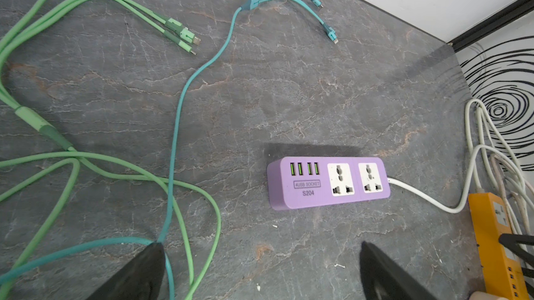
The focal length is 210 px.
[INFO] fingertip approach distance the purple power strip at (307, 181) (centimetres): 11
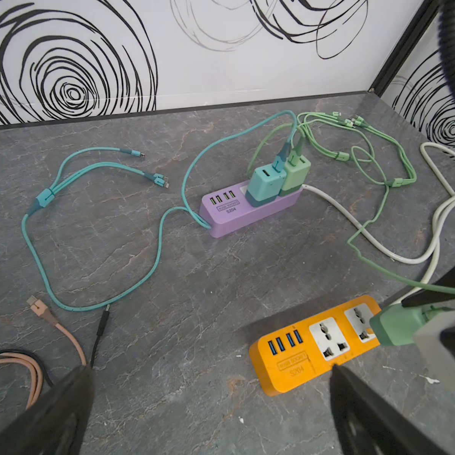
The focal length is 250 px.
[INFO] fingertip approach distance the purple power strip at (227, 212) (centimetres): 25
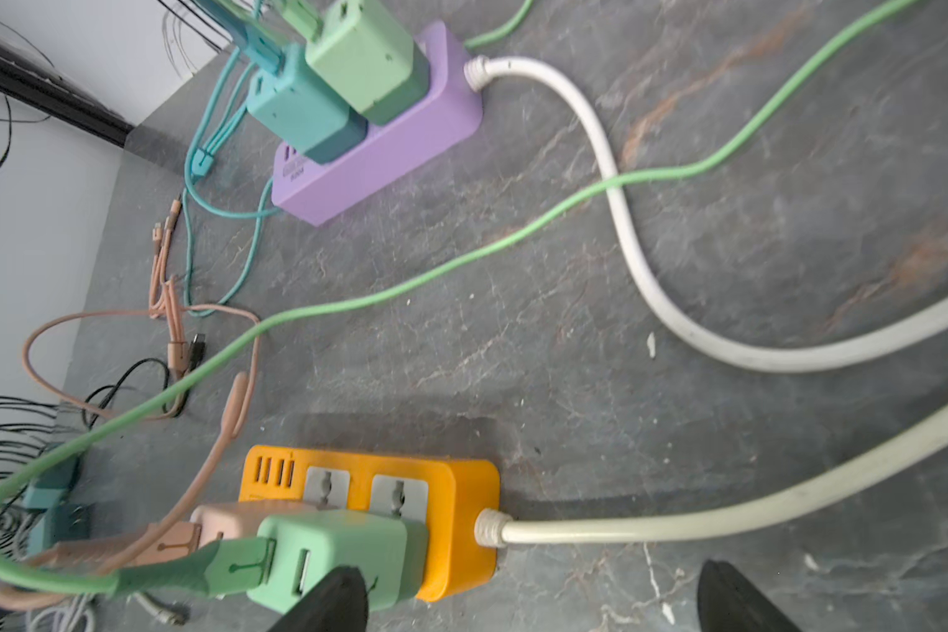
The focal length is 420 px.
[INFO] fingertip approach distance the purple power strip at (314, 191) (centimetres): 23
